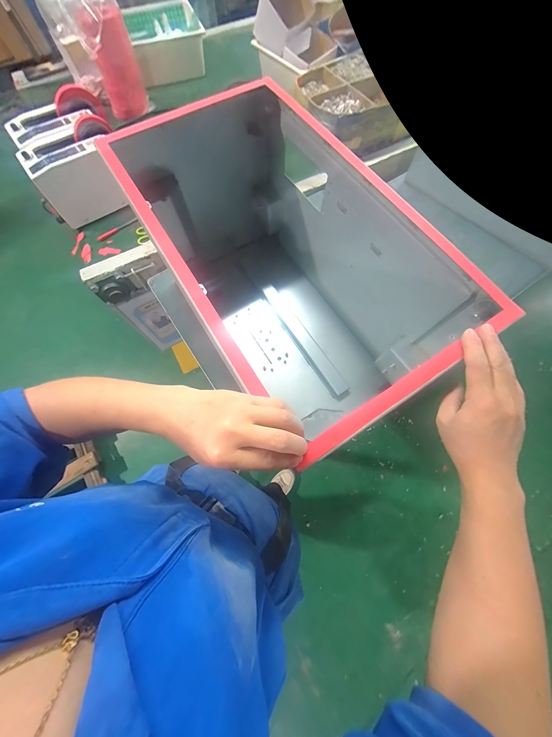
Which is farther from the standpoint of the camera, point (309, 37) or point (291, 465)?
point (309, 37)

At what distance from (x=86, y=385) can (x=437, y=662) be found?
15.57 inches

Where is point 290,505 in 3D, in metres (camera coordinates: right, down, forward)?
(0.066, 0.611, 1.109)

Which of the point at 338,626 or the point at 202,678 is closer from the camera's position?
the point at 202,678

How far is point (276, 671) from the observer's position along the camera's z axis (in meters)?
0.274

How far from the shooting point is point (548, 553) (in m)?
1.074

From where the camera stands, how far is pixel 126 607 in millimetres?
155

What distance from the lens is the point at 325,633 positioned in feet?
3.101

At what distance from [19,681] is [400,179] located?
1122mm

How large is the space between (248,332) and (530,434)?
1.542m

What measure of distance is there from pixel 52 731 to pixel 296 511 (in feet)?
3.666

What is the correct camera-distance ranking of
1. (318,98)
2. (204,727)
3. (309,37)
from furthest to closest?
(309,37) > (318,98) > (204,727)

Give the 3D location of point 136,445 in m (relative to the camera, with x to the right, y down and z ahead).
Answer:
(-0.696, 0.384, 1.238)

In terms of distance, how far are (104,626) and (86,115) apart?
3.386 feet

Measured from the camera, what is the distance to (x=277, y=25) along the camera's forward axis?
0.783m

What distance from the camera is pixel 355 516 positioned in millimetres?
1132

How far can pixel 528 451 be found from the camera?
1.213 metres

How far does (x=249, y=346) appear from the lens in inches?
22.93

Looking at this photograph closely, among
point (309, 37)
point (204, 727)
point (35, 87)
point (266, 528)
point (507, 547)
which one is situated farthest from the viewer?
point (35, 87)

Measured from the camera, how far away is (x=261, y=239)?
2.258 feet

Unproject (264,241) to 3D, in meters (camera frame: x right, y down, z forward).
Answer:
(-0.031, -0.356, 0.693)

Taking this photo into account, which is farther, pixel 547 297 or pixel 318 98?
pixel 547 297

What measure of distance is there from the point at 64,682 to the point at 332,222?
0.573 m
